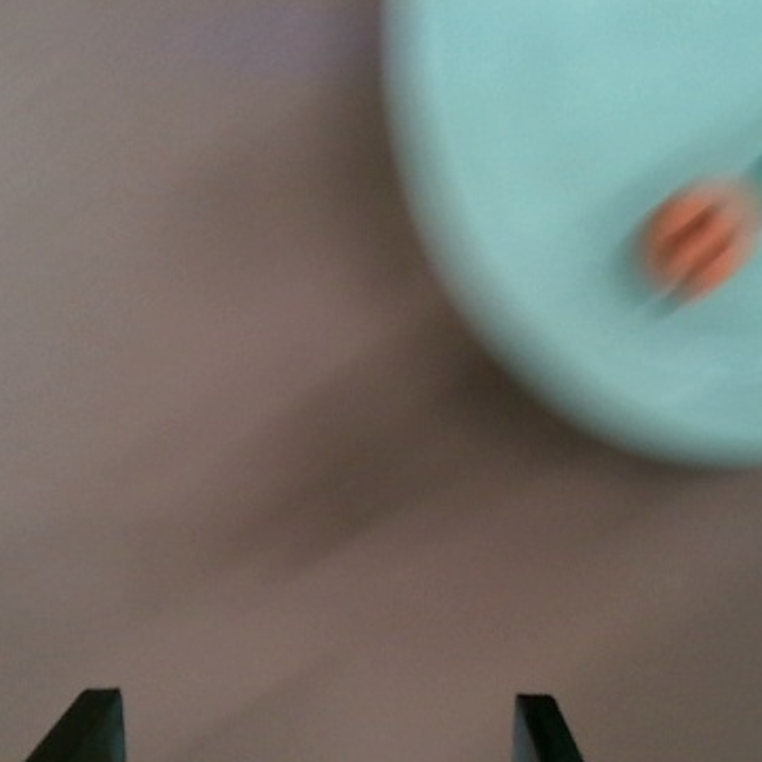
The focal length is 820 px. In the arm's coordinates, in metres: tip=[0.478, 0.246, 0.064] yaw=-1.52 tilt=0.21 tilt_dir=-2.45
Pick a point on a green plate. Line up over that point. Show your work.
Green plate: pixel (545, 174)
Going straight down, the gripper lands at: (305, 569)
Error right in the picture ≈ 0.061 m
Error up in the picture ≈ 0.106 m
Picture right, in the arm's axes = (cos(yaw), sin(yaw)) = (cos(-1.52), sin(-1.52)) = (0.051, -0.999)
Picture up, in the arm's axes = (-sin(yaw), cos(yaw)) = (0.999, 0.051)
Move = error right × picture right + error up × picture up = 0.061 × (0.051, -0.999) + 0.106 × (0.999, 0.051) = (0.109, -0.056) m
Target = tip + move = (0.478, 0.246) + (0.109, -0.056) = (0.587, 0.190) m
Distance to move = √(0.109² + (-0.056)²) = 0.123 m
Already lined up (within 0.02 m)? 0.123 ≥ 0.02, so no
